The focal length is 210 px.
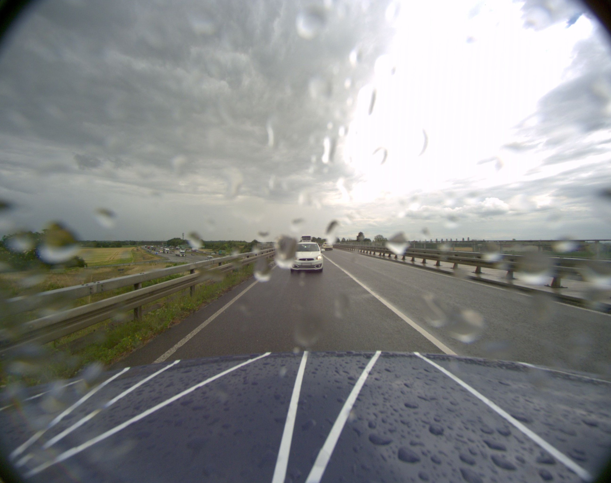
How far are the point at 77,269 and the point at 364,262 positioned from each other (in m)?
89.7

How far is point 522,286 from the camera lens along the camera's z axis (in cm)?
679

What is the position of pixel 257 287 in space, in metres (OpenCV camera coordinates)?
(-1.79, 1.58, 7.71)

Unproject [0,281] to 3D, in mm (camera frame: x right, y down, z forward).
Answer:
(-67877, 8309, 47559)

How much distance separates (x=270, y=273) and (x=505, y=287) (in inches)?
363

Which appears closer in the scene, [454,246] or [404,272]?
[404,272]

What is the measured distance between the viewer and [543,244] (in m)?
9.16

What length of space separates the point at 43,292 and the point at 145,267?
34149mm

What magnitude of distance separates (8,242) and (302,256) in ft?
354

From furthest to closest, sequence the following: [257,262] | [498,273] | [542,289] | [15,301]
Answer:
1. [15,301]
2. [257,262]
3. [498,273]
4. [542,289]

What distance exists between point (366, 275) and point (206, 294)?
6.73 metres

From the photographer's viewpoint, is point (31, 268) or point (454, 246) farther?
point (31, 268)

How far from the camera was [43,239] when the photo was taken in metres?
68.1

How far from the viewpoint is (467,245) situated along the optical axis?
44.4 feet

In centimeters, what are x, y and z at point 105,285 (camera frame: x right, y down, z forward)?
(-4714, 976, 5039)

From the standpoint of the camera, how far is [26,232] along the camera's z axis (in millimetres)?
68035

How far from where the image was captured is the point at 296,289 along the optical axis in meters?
7.31

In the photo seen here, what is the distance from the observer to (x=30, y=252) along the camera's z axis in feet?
216

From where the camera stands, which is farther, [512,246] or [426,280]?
[512,246]

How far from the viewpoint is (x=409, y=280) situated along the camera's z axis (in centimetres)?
862

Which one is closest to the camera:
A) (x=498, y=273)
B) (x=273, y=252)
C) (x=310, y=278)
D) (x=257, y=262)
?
(x=498, y=273)

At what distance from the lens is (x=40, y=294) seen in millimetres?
45774

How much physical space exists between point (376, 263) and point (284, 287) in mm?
9224
